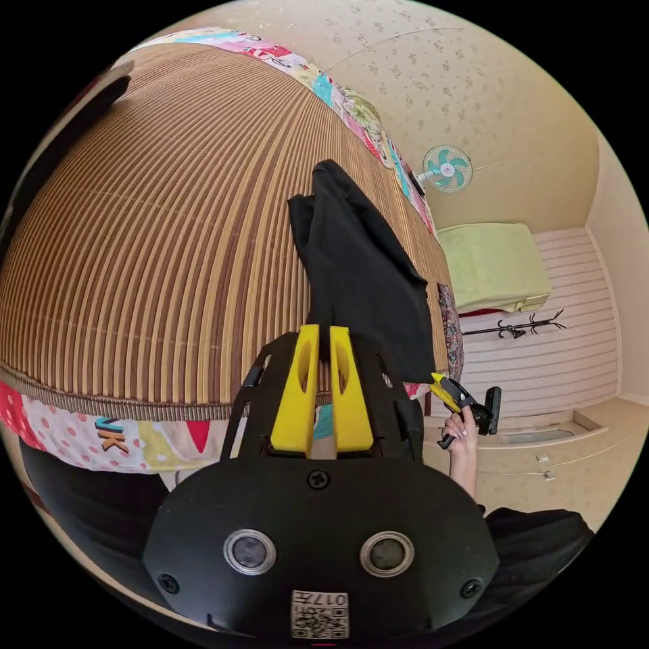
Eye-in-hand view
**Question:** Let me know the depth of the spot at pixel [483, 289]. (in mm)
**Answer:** 1486 millimeters.

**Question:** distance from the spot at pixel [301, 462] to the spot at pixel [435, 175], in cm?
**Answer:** It comes to 159.9 centimeters.

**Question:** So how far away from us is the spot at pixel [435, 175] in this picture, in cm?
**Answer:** It's 92.1 centimeters away.

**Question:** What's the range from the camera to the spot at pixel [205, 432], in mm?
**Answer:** 111 millimeters or so.

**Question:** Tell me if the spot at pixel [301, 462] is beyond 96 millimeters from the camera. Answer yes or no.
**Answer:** no

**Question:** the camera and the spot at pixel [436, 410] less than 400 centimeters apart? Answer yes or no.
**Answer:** yes

